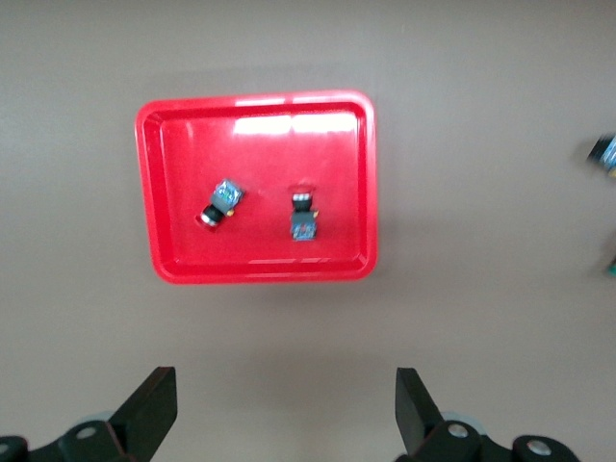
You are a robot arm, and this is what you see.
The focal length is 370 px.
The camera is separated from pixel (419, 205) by 54.7 cm.
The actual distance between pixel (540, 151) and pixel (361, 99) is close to 26.7 cm.
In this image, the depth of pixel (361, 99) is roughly 49.2 cm.
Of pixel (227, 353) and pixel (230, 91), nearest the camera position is pixel (230, 91).
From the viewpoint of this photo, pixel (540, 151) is 52.4 cm away.
